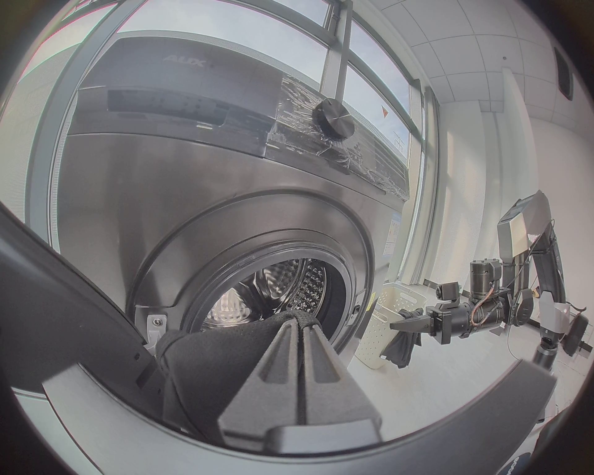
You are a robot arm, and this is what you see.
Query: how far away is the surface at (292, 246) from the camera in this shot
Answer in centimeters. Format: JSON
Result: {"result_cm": 21.0}
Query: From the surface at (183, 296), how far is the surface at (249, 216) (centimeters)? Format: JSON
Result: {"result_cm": 11.9}
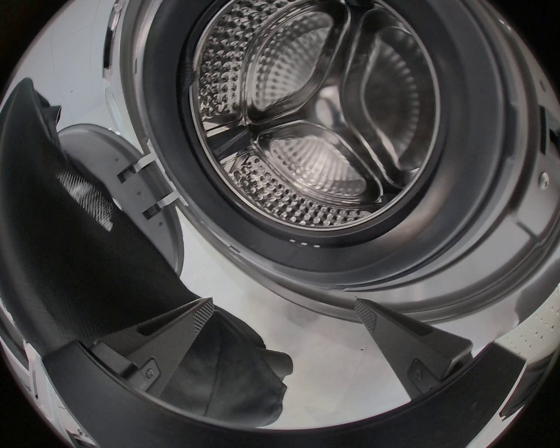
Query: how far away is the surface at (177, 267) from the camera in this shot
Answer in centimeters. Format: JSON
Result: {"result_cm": 28.0}
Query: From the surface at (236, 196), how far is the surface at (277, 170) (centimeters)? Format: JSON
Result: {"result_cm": 23.1}
